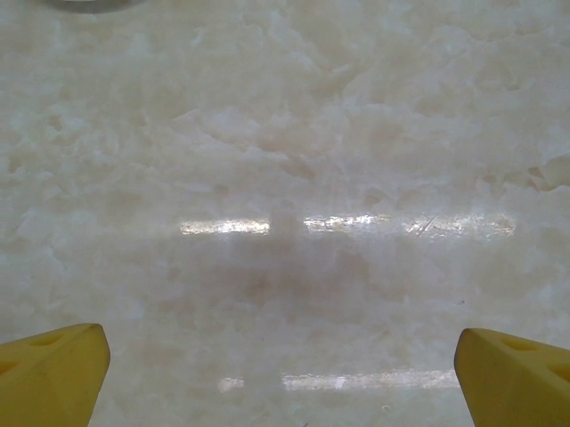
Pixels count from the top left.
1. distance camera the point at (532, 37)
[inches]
10.9 inches
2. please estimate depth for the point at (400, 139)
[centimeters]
28.0 centimeters
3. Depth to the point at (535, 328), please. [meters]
0.280 meters
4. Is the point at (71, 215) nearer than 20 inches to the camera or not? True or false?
True
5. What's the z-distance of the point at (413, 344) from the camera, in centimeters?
28.2 centimeters
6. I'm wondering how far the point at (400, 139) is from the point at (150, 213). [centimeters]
21.0 centimeters
